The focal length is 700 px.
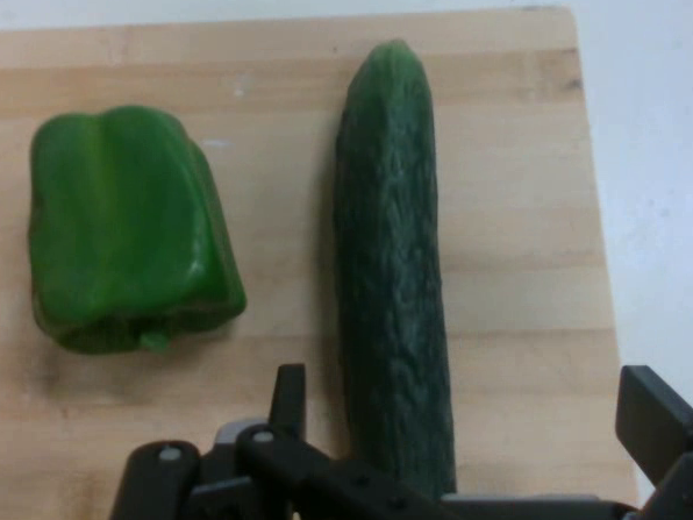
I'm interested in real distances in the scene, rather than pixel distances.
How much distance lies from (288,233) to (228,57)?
0.08m

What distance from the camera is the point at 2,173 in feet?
0.91

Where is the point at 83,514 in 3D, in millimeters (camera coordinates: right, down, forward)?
(-92, 89, 249)

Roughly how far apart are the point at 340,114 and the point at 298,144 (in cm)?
2.1

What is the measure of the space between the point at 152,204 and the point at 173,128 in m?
0.03

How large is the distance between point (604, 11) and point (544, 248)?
0.12 metres

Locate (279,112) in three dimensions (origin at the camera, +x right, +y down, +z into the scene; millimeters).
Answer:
(-27, -59, 280)

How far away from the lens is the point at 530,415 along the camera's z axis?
9.95 inches

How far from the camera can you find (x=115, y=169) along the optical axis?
22.7 centimetres

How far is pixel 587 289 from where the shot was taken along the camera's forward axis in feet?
0.86

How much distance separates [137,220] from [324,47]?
0.373ft

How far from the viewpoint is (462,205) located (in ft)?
0.89

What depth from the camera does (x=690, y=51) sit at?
30.5cm

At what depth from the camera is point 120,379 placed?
0.26m

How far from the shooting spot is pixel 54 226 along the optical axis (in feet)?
0.73

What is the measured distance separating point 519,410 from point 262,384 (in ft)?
0.30

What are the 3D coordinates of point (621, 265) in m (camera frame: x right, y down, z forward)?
(0.109, 0.002, 0.282)

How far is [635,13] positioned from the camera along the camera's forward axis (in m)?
0.31
